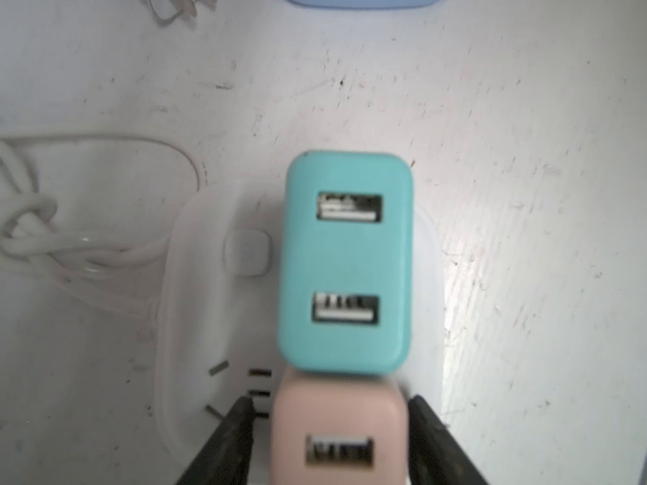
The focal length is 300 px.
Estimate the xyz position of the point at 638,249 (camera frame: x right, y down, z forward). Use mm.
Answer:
(141, 3, 130)

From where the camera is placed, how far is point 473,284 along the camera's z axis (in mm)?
131

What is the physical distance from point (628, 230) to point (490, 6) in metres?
0.116

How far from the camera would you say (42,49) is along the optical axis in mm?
142

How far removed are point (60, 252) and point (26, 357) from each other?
0.147ft

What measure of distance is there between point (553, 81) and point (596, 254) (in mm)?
77

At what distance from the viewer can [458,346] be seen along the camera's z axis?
0.423 feet

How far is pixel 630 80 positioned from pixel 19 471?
0.318 meters

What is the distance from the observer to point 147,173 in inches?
5.39

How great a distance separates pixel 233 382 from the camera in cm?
12.5

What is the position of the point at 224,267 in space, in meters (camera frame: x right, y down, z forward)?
(-0.042, 0.010, 0.127)

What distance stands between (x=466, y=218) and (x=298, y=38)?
11.1cm

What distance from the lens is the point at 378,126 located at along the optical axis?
13.6 centimetres

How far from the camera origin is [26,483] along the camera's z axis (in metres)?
0.130

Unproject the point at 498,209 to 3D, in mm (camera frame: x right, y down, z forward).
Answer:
(79, -14, 132)

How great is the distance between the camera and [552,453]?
125mm

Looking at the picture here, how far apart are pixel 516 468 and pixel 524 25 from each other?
0.187m

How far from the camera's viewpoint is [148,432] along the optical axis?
0.427 ft
